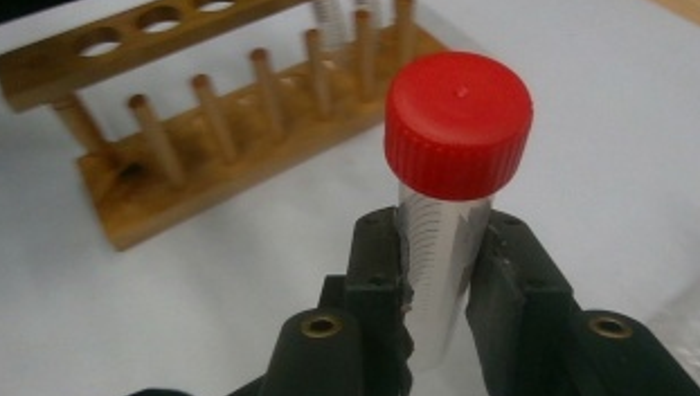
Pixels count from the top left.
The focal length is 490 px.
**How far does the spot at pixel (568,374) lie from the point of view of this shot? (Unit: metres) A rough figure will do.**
0.07 metres

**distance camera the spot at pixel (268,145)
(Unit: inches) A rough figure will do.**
11 inches

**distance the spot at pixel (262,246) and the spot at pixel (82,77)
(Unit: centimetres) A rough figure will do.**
11 centimetres

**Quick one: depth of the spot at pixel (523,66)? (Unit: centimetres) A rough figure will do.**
34 centimetres

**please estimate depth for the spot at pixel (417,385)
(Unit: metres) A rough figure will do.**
0.21 metres

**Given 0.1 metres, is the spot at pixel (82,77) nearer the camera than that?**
Nope

